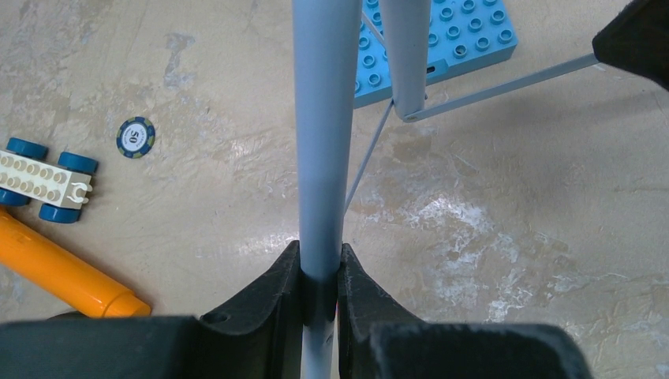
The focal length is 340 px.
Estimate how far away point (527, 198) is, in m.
0.237
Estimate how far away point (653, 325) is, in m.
0.211
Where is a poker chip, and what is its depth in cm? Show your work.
Location: (135, 136)
Opposite edges: (135, 117), (135, 158)
Apparent span = 158 - 117 = 41 px
Physical span ≈ 3.9 cm
Distance = focal length × physical span / apparent span = 340 × 3.9 / 41 = 32.3 cm
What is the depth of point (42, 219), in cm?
32.3
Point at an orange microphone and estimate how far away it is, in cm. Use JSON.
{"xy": [63, 272], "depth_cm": 27.6}
